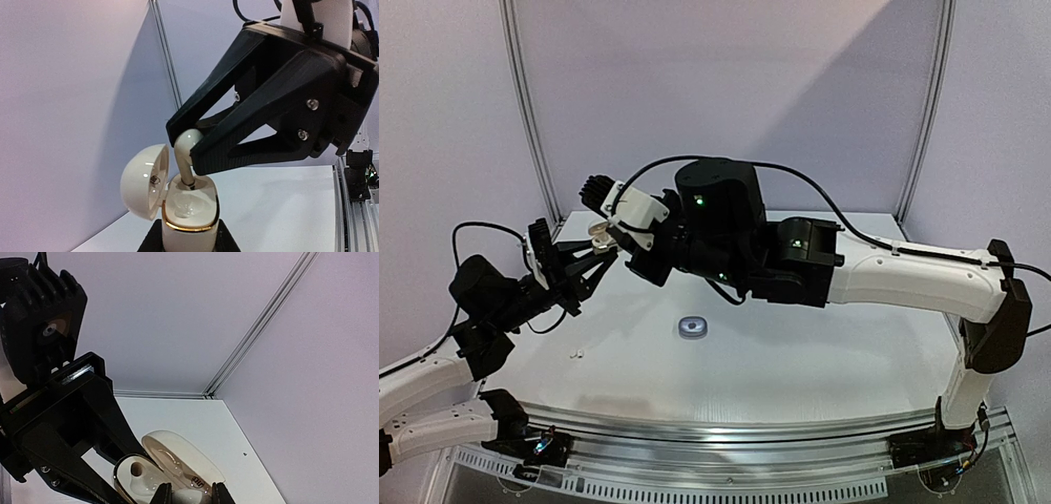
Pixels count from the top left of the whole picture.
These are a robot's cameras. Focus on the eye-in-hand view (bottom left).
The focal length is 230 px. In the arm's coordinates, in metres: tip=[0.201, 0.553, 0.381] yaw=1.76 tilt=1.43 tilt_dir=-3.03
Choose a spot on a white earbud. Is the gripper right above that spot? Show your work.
White earbud: at (192, 502)
Spot straight below the gripper: (191, 493)
Gap right in the image: about -0.004 m
Gap up in the image: about -0.009 m
Image right, in the arm's axes = (cos(yaw), sin(yaw)) = (cos(1.76), sin(1.76)) = (-0.188, 0.982)
Image up, in the arm's axes = (-sin(yaw), cos(yaw)) = (-0.982, -0.188)
Move = gap right * image right + gap up * image up = -0.004 * (-0.188, 0.982) + (-0.009) * (-0.982, -0.188) = (0.010, -0.002) m
Target = tip + move = (0.201, 0.553) + (0.010, -0.002) = (0.211, 0.551) m
Distance to move = sqrt(0.010^2 + (-0.002)^2) = 0.010 m
Lined up (within 0.02 m)? 0.010 < 0.02, so yes
